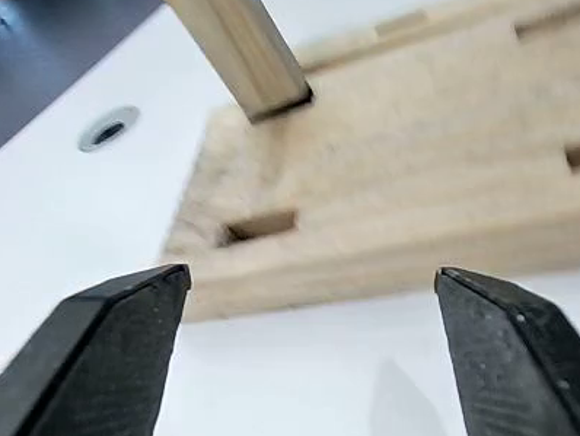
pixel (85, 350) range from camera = 61 millimetres
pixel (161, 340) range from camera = 85 millimetres
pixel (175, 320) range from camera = 100 millimetres
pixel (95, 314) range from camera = 67 millimetres
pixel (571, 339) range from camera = 59 millimetres
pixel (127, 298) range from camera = 75 millimetres
